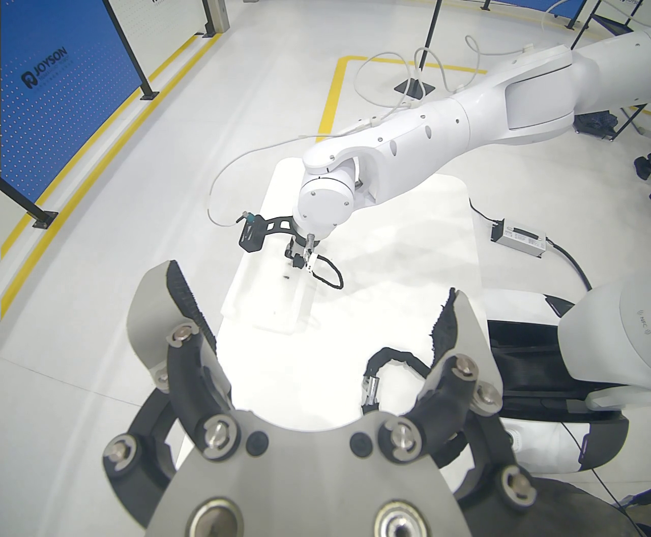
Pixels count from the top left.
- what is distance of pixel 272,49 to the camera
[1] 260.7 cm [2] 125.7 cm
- 1
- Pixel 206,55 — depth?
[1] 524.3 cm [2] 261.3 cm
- 2
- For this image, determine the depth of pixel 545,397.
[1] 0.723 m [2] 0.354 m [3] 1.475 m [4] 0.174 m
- 1
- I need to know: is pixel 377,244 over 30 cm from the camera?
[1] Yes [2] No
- 1
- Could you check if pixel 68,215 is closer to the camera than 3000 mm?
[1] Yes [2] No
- 1
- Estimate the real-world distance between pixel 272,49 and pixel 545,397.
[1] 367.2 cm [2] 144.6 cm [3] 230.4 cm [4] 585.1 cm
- 1
